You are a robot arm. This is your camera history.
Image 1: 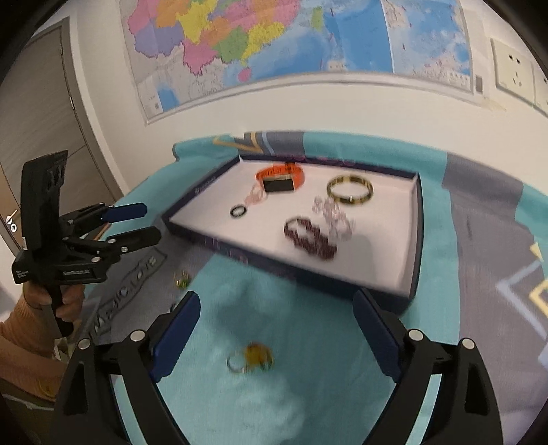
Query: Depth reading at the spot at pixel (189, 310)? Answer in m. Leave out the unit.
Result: 0.094
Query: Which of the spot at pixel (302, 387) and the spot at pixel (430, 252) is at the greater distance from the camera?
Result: spot at pixel (430, 252)
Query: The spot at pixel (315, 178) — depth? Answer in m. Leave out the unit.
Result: 0.296
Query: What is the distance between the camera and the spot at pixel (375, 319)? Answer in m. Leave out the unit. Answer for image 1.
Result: 0.081
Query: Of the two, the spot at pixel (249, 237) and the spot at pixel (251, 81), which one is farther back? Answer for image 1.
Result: spot at pixel (251, 81)
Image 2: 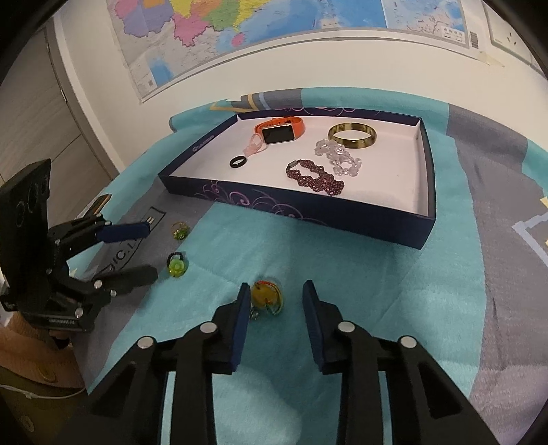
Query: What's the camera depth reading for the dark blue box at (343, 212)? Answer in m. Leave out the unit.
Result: 0.136
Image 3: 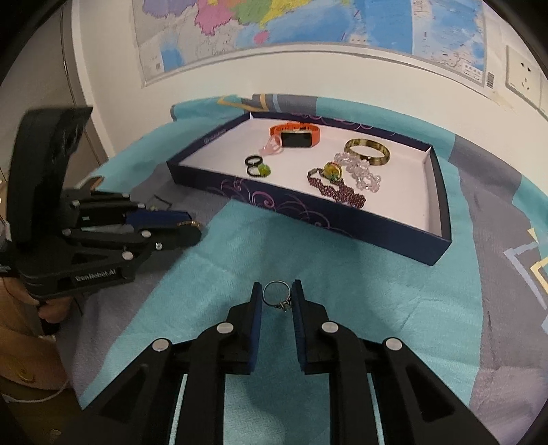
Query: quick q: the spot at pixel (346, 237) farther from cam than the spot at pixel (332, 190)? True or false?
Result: False.
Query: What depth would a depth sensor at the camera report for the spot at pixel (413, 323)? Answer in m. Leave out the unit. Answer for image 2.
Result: 0.095
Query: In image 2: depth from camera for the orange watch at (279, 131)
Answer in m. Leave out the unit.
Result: 0.249
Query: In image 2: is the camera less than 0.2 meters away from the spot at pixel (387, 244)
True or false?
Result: True.
